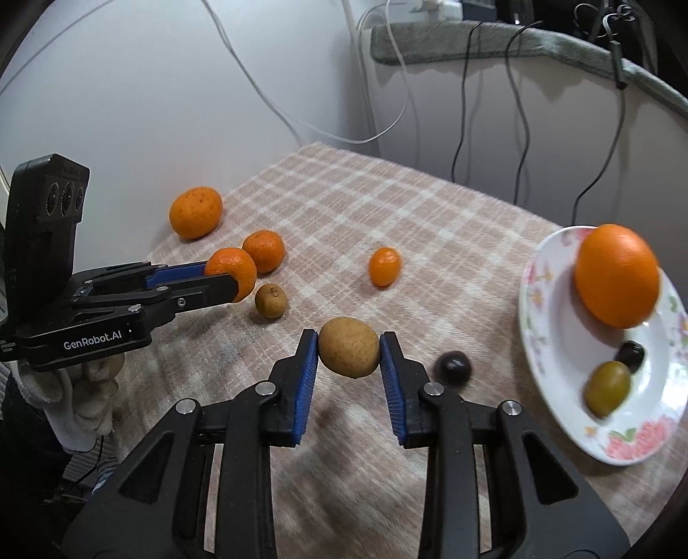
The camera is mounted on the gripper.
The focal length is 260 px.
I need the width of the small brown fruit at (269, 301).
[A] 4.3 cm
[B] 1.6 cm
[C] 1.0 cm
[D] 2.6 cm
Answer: [D]
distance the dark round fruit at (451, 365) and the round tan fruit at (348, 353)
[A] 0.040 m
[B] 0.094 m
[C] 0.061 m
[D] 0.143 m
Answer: [C]
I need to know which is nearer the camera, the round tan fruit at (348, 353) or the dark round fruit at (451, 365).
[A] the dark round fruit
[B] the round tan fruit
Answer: [B]
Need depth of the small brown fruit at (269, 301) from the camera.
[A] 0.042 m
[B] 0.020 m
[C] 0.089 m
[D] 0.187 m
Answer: [D]
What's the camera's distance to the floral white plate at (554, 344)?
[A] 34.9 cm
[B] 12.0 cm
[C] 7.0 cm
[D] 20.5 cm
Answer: [B]
